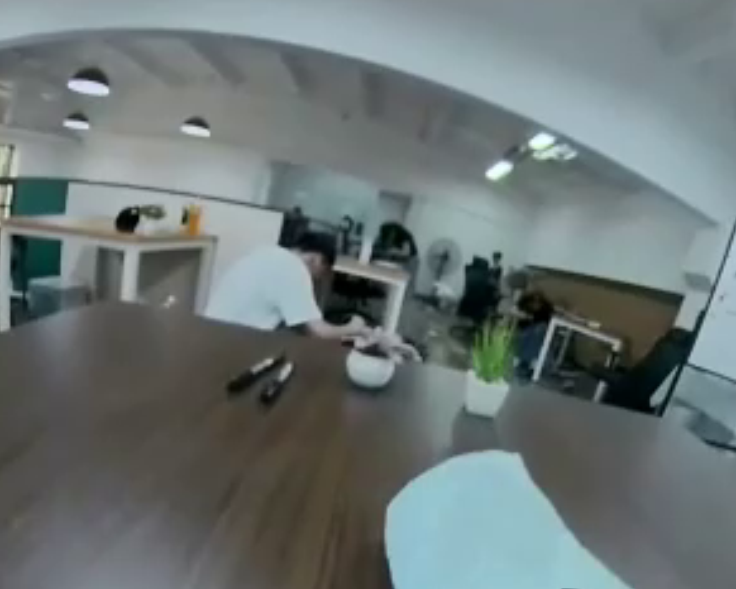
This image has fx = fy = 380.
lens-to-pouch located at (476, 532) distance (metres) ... 0.2
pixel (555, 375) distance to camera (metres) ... 3.8
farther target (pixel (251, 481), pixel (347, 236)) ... pixel (347, 236)
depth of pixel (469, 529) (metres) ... 0.2
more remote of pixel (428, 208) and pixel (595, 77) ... pixel (428, 208)
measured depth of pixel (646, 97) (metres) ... 2.5
